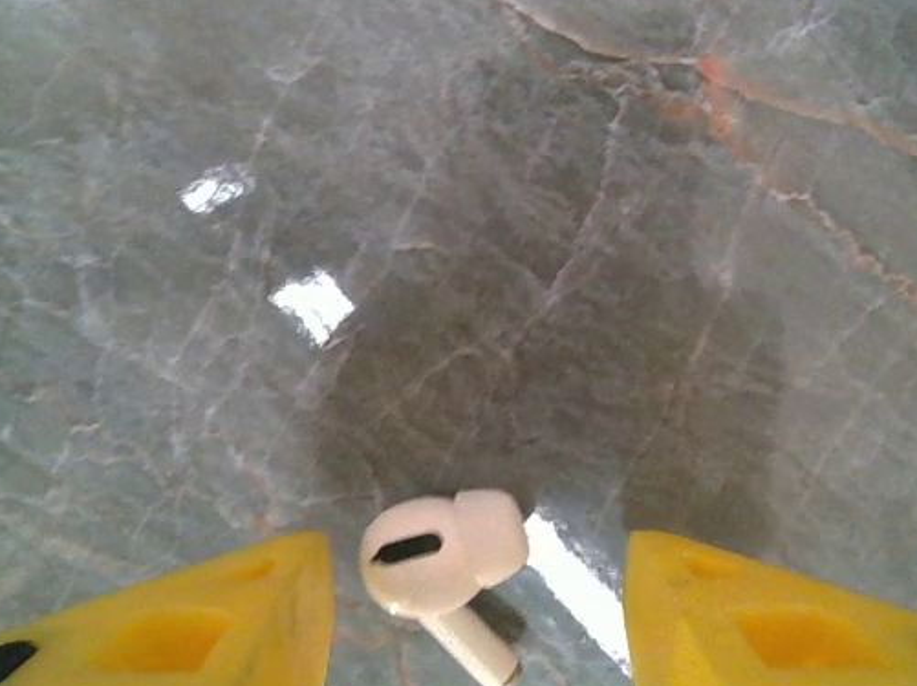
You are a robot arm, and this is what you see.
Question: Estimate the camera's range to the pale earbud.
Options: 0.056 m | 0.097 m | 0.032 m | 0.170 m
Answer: 0.097 m

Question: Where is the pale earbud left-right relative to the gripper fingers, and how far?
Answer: Left: 0.006 m.

